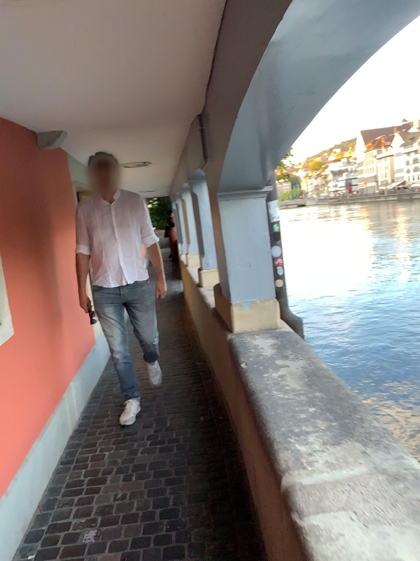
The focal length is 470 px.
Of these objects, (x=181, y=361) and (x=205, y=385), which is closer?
(x=205, y=385)

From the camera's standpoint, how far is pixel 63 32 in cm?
144

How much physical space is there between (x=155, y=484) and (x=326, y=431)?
52.5 inches

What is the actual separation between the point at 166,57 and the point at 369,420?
1.50m

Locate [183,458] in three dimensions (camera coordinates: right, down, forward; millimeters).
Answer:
(-151, 1098, 2787)

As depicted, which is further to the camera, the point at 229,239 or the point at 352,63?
the point at 229,239

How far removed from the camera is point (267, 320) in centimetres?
292

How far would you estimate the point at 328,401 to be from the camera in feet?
5.90

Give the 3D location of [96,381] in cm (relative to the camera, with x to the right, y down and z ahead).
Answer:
(-102, 97, 422)

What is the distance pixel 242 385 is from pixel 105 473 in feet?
3.77

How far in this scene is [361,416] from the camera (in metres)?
1.64

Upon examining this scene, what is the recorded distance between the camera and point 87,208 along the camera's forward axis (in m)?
3.44

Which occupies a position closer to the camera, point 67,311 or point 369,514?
point 369,514

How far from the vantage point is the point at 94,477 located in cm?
265

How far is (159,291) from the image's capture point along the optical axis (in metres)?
3.62

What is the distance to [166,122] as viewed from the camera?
312 centimetres

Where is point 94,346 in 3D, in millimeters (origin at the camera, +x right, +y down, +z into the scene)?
(-1120, 699, 4535)

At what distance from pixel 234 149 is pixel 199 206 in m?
2.54

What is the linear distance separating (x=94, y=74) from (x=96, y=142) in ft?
5.73

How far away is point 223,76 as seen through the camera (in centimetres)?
165

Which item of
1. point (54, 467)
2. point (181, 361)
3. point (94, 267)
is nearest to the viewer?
point (54, 467)

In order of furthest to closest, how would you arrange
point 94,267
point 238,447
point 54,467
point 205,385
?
point 205,385
point 94,267
point 54,467
point 238,447

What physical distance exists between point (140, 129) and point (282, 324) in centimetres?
167
